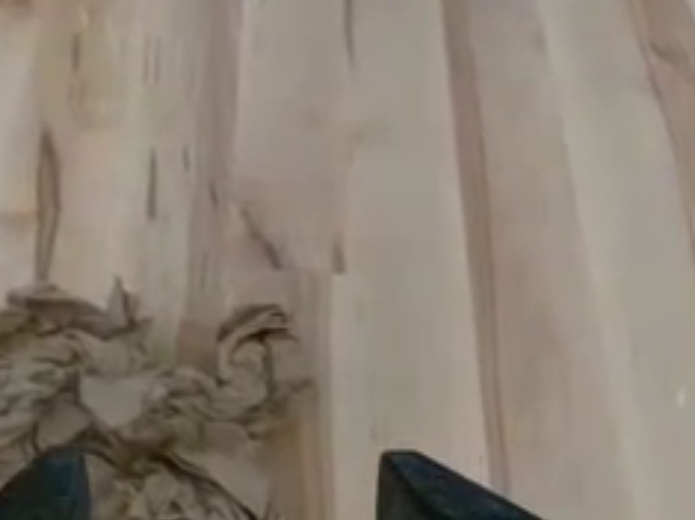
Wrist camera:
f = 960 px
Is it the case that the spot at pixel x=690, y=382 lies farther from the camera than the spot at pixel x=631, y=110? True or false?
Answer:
false
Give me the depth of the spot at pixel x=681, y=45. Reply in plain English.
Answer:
The depth is 45.4 centimetres.
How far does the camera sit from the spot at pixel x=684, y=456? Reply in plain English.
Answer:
I'd estimate 32.8 centimetres.
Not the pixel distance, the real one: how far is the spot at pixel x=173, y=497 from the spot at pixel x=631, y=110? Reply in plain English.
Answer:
My estimate is 26.1 centimetres.
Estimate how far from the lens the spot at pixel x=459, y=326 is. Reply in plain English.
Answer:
It's 34.6 centimetres away.
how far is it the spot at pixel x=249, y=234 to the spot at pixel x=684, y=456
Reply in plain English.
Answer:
It comes to 16.3 centimetres.
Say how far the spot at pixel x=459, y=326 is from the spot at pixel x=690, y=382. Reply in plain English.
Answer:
That's roughly 7.7 centimetres.
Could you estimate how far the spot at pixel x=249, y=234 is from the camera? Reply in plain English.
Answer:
The spot at pixel x=249, y=234 sits about 35.7 centimetres away.
